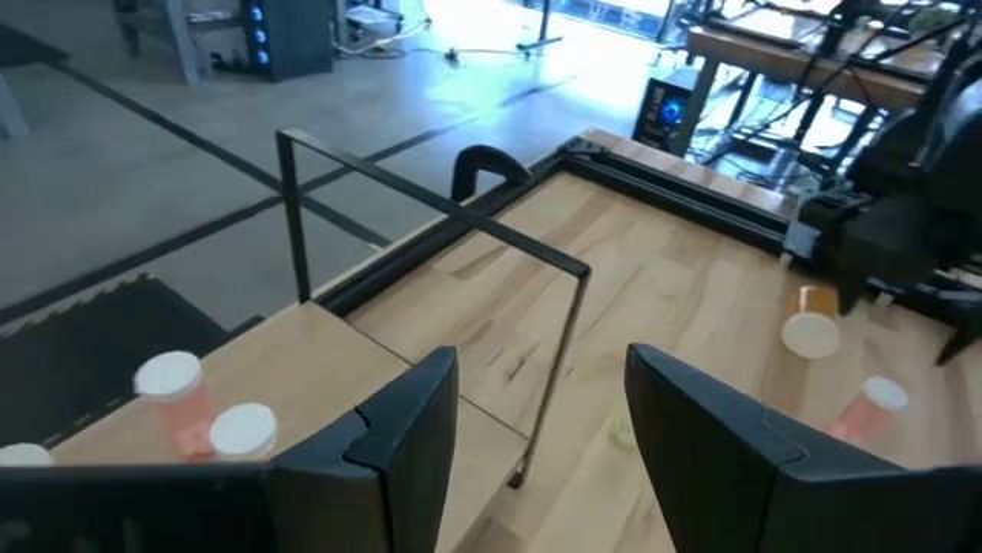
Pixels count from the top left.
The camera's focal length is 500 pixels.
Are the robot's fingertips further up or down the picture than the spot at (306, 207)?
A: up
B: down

B

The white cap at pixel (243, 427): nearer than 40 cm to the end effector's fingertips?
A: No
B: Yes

B

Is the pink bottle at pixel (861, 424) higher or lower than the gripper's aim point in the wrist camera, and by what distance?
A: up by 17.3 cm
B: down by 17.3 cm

B

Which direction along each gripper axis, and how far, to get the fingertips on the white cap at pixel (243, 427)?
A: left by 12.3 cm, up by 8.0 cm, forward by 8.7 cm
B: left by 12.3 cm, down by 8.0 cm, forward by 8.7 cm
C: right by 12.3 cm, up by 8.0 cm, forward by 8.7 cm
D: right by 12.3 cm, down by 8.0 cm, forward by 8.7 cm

B

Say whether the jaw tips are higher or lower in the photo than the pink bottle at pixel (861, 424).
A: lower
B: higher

B

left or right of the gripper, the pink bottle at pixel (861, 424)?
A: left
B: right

B

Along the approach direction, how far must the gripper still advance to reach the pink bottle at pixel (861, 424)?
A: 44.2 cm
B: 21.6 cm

B

